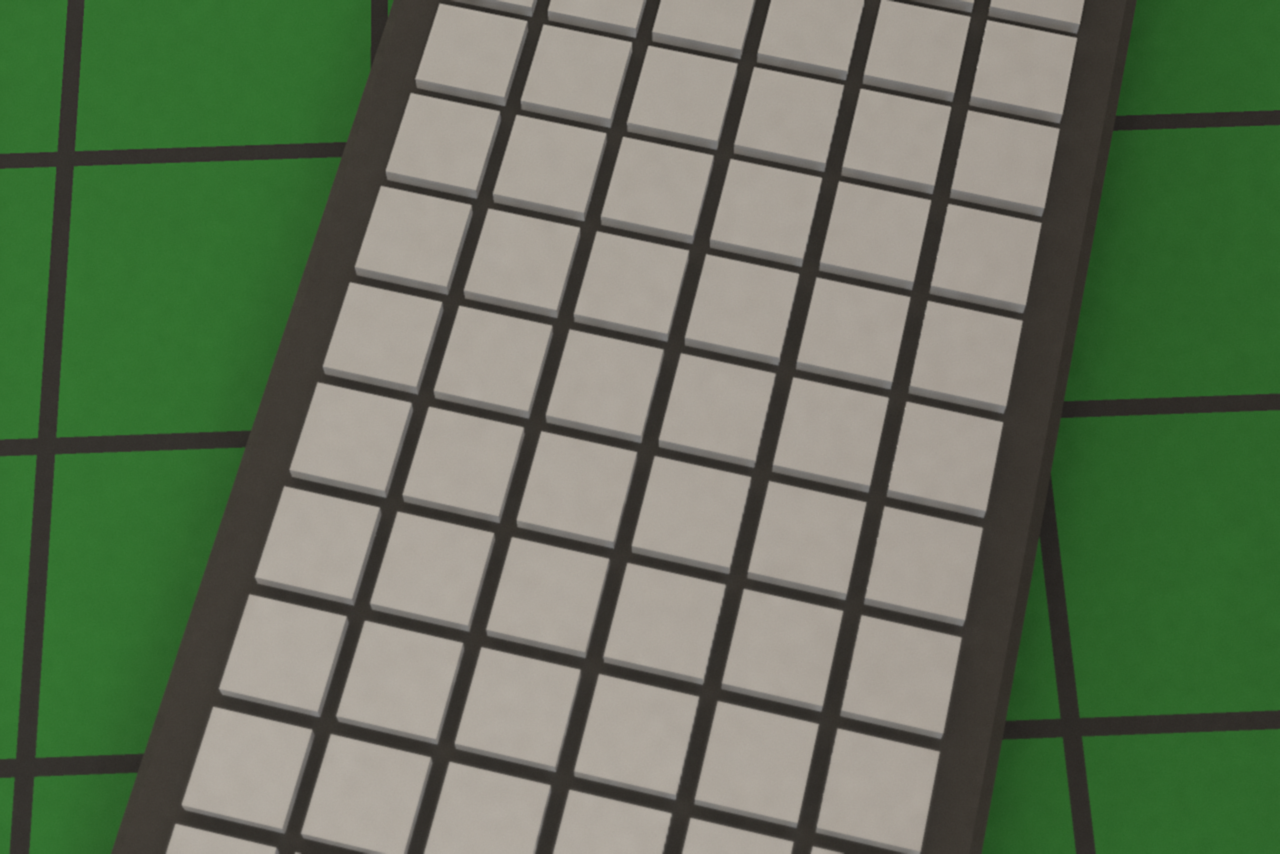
The range from the camera to point (1037,275) is 40.2 cm.
The range from the camera to point (1107,487) is 40.1 cm.
The range from the camera to point (1061,111) is 41.1 cm.
The range from the camera to point (855,501) is 38.2 cm.
